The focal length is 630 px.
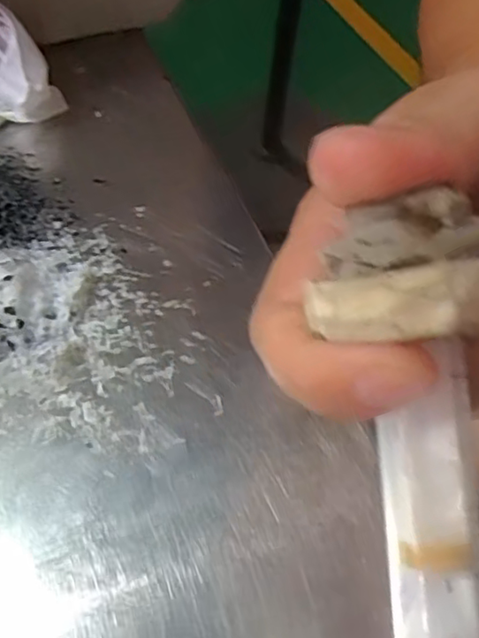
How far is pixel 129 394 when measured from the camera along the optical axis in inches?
8.90

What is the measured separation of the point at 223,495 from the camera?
8.44 inches

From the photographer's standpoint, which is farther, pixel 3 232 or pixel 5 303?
pixel 3 232

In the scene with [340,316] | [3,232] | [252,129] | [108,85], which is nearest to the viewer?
[340,316]

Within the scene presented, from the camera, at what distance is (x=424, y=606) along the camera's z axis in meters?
0.110

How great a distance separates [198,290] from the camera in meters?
0.257

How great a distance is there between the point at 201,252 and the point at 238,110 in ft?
4.014

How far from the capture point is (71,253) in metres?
0.262

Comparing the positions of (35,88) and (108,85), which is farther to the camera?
(108,85)

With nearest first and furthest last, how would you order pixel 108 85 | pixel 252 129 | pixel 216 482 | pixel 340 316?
pixel 340 316 → pixel 216 482 → pixel 108 85 → pixel 252 129

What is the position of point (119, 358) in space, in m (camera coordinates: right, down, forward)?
(-0.045, 0.015, 0.235)

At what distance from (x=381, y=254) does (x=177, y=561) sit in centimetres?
13.8

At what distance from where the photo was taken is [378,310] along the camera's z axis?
10.1cm

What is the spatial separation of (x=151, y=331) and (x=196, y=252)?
0.146 feet

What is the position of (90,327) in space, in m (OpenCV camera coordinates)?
(-0.058, 0.003, 0.242)

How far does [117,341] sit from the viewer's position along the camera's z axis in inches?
9.42

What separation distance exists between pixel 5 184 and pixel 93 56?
107 millimetres

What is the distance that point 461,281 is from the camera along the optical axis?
0.099 metres

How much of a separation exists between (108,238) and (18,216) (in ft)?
0.136

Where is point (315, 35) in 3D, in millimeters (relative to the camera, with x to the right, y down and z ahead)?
(166, -623, 1445)

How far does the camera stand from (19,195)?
0.916 ft

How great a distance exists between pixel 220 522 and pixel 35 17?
0.273 m

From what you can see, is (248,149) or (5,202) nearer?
(5,202)
